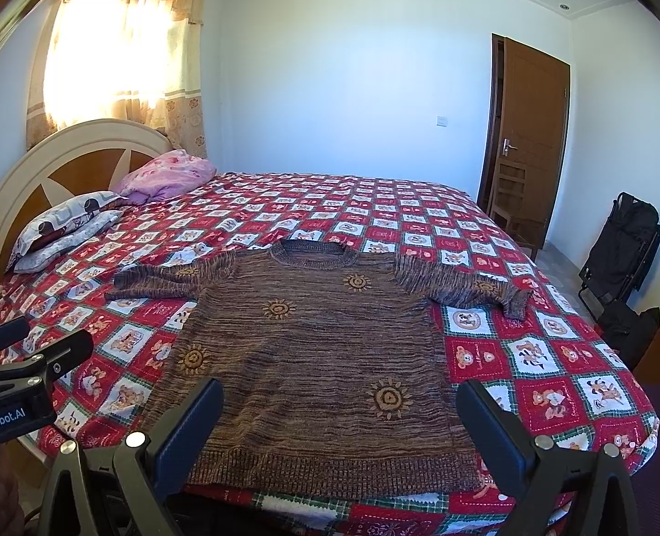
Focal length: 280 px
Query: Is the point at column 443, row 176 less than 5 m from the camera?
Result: Yep.
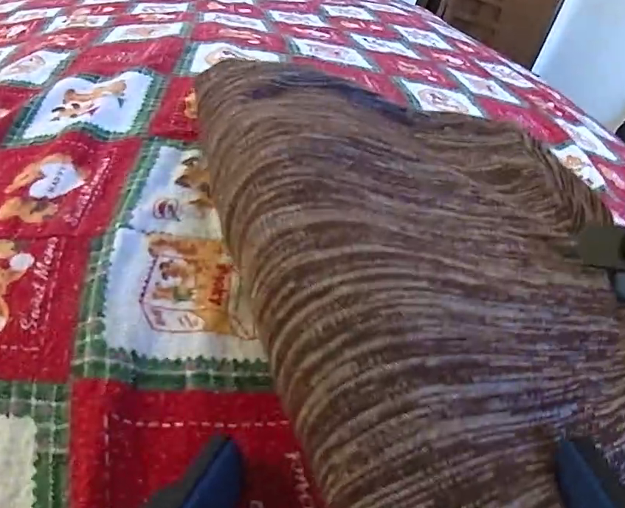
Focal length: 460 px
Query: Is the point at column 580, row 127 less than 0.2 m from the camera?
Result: Nope.
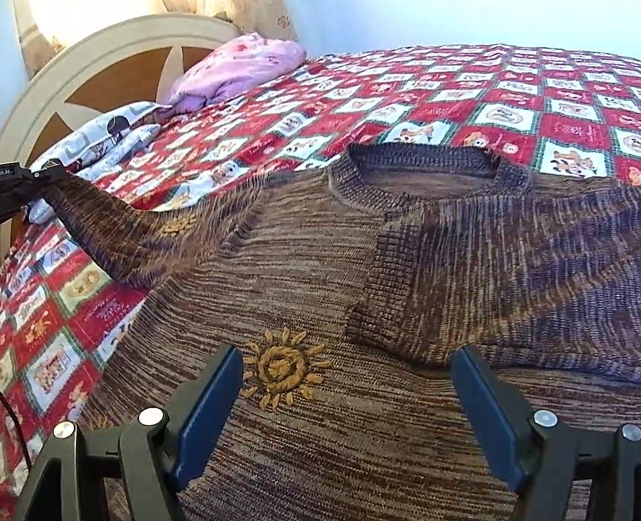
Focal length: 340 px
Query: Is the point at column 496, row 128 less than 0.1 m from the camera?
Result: Nope.
